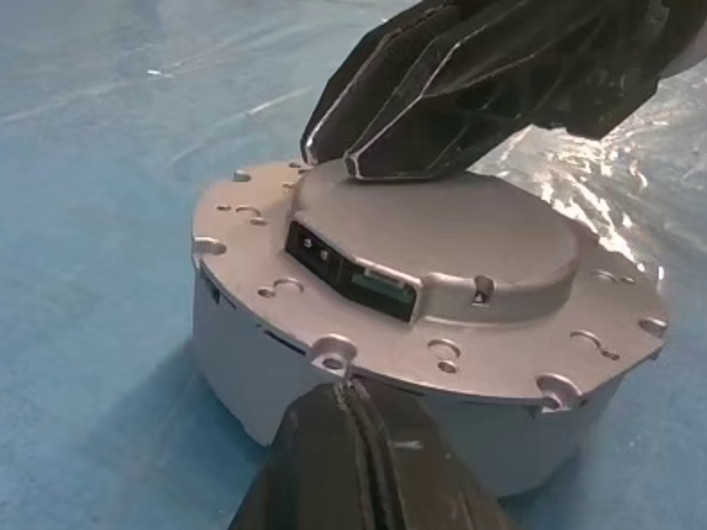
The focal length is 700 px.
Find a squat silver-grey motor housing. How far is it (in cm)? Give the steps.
Position in the image: (454, 289)
Edge pixels: (197, 270), (633, 366)
Apparent span = sqrt((633 - 197)^2 + (366 - 270)^2) = 446 px
True span ≈ 7.8 cm
Distance from the camera = focal length * true span / apparent span = 700 * 7.8 / 446 = 12.2 cm
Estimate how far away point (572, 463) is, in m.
0.159
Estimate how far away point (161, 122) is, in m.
0.303
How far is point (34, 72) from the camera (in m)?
0.337
